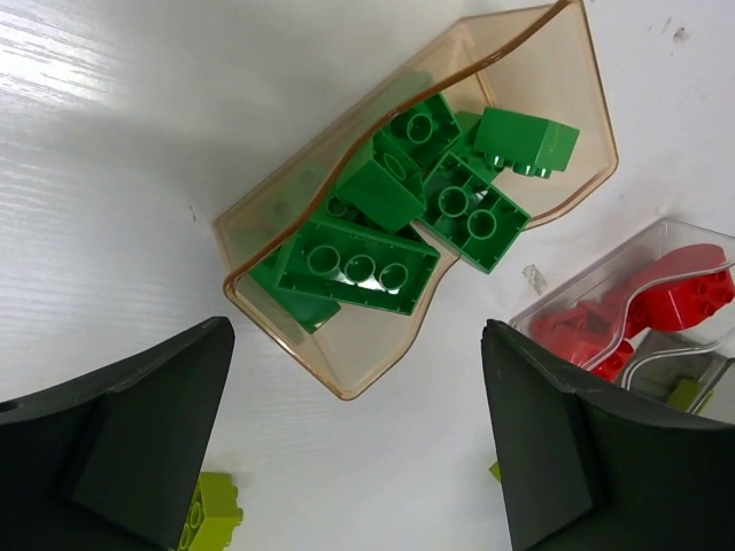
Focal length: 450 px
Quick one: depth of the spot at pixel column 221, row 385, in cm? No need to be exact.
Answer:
14 cm from the camera.
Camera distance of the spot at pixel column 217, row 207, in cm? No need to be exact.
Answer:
About 20 cm.
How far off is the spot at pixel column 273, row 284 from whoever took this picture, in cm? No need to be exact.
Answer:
It's about 17 cm away.
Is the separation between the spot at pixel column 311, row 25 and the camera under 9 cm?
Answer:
No.
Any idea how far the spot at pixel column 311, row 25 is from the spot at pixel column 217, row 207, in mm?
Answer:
I'd say 85 mm.
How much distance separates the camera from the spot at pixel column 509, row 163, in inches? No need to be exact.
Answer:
8 in.
